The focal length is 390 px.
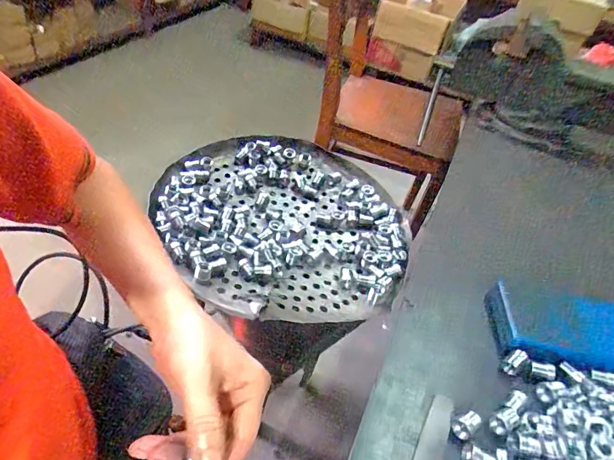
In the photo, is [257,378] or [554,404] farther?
[554,404]

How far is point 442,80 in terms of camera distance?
58.6 cm

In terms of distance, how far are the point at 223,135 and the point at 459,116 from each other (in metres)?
0.41

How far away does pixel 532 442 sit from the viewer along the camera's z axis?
0.38m

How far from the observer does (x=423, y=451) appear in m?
0.36

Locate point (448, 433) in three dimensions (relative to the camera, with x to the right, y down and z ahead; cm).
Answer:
(13.3, 19.3, 38.1)

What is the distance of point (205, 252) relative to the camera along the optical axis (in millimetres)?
508

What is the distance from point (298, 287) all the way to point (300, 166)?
0.841ft

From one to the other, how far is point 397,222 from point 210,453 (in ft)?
1.56

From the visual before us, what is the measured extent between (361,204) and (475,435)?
0.37m

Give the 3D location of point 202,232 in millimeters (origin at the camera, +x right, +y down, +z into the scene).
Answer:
(-144, 3, 526)

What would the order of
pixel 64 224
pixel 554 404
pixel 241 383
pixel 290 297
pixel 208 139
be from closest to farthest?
pixel 241 383
pixel 64 224
pixel 554 404
pixel 290 297
pixel 208 139

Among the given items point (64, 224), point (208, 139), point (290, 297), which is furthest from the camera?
point (208, 139)

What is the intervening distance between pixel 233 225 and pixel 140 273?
27.4 cm

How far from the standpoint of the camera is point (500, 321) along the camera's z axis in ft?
1.56

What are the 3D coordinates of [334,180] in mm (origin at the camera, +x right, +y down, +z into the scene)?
(47, -86, 691)

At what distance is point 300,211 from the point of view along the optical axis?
0.66 m

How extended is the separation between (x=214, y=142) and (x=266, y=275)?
0.27 meters

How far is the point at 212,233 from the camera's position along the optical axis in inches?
21.07

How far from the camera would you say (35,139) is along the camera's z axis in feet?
0.87

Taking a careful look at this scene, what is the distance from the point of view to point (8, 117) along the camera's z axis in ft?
0.82

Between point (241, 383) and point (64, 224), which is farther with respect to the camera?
point (64, 224)
